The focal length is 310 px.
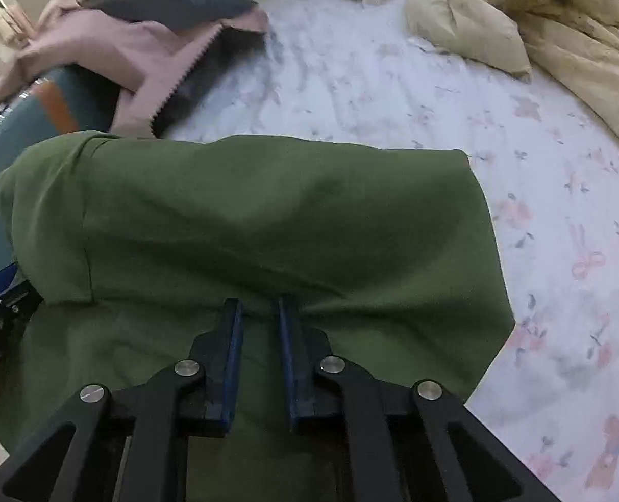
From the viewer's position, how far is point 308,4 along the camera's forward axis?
683 mm

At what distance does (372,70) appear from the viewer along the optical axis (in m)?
0.41

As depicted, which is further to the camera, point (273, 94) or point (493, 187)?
point (273, 94)

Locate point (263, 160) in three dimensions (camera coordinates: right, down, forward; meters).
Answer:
(-0.019, -0.037, 0.125)

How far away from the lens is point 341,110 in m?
0.37

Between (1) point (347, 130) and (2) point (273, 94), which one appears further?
(2) point (273, 94)

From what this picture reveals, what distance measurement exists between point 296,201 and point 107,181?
0.09 metres

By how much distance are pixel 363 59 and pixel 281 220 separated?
451 mm

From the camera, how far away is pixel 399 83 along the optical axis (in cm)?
37.9

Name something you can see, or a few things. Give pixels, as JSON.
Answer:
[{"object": "flowered bedsheet", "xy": [555, 221]}]

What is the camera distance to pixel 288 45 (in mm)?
537

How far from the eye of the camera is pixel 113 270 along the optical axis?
0.12 metres

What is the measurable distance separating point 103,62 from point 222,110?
23.3cm

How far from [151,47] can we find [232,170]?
0.50 metres

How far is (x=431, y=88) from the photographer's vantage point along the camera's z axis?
361 millimetres

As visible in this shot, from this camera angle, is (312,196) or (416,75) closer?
(312,196)

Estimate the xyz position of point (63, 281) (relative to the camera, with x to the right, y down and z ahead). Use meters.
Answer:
(-0.124, 0.018, 0.124)

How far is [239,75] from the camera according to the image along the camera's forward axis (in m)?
0.51
